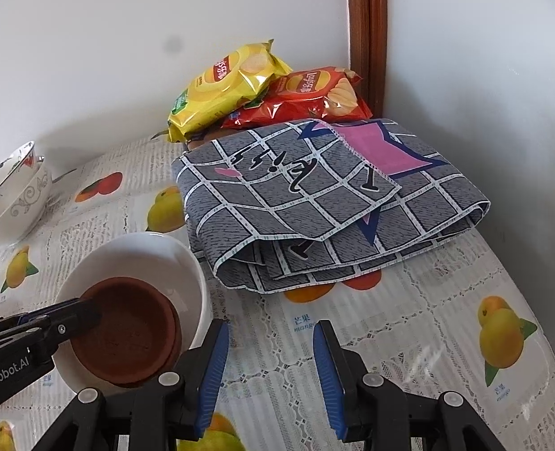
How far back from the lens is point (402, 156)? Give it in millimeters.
256
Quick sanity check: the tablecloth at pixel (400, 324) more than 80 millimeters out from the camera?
yes
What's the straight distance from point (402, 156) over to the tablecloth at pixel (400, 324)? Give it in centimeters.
16.7
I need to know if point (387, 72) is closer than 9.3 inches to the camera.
no
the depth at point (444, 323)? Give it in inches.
6.9
